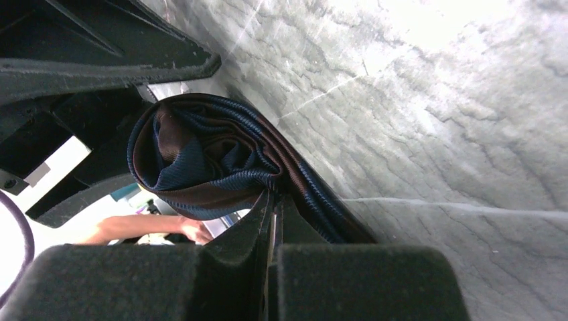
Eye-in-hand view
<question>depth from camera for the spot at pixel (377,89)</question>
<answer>0.073 m</answer>
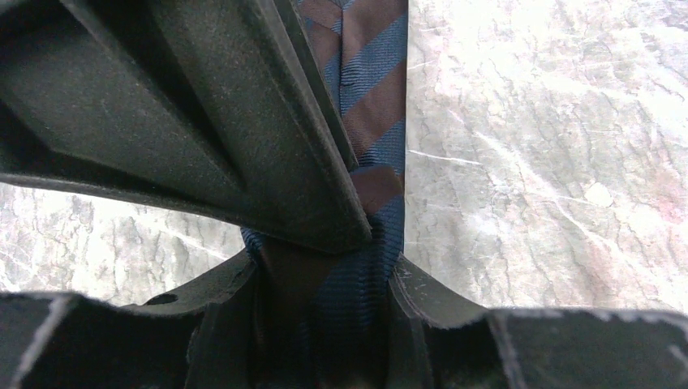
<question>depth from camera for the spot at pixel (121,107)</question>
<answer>0.077 m</answer>
